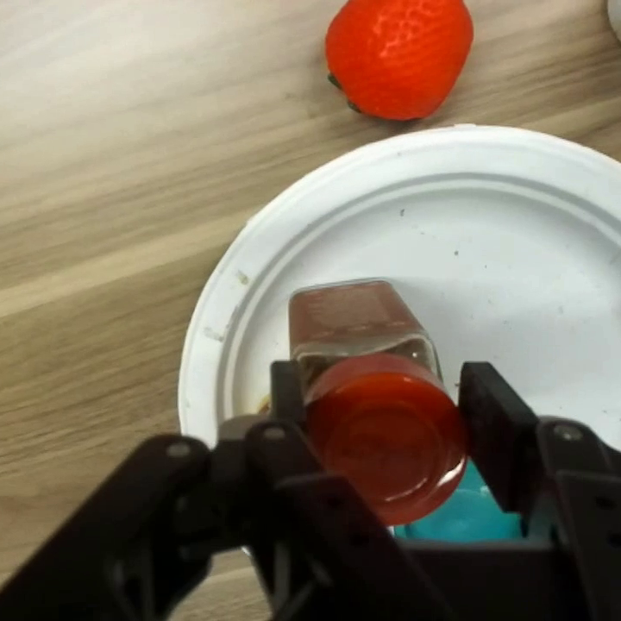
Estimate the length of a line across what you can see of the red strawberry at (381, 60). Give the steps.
True size ~ 4.4 cm
Endpoints: (326, 60), (466, 60)
Size in the image = 466 - 326 = 140 px
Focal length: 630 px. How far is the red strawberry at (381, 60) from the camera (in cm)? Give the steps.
Distance = focal length * true size / size in the image = 630 * 4.4 / 140 = 19.8 cm
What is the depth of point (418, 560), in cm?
9.2
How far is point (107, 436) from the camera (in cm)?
28.7
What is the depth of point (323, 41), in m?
0.230
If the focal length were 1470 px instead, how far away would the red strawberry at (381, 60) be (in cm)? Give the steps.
Distance = focal length * true size / size in the image = 1470 * 4.4 / 140 = 46.2 cm
